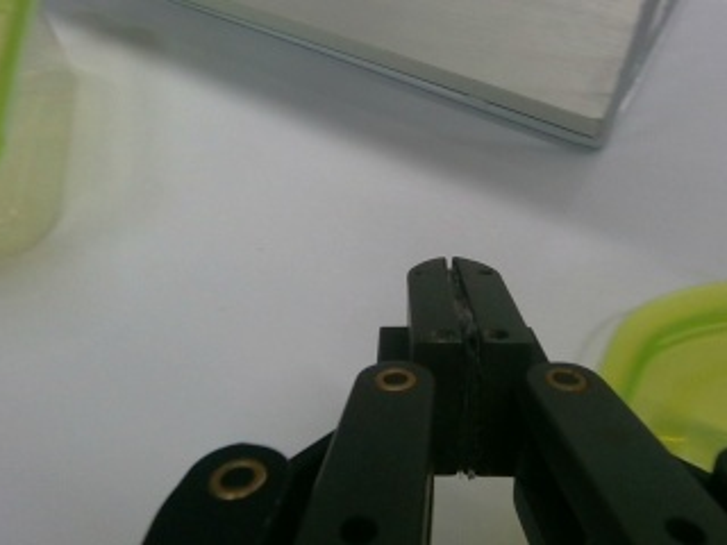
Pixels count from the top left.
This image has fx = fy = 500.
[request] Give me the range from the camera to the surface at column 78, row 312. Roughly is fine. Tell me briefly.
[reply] Roughly 205mm.
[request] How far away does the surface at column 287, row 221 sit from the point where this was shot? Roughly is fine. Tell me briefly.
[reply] Close to 211mm.
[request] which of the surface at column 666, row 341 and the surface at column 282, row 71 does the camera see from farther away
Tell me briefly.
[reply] Farther: the surface at column 282, row 71
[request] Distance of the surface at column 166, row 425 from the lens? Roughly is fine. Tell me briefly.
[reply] About 175mm from the camera.
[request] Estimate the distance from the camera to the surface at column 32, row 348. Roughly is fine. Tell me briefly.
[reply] Approximately 201mm.
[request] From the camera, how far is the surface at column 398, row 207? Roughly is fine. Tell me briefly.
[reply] About 205mm.
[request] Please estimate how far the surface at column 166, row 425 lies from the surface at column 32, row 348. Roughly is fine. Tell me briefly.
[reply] It comes to 69mm.
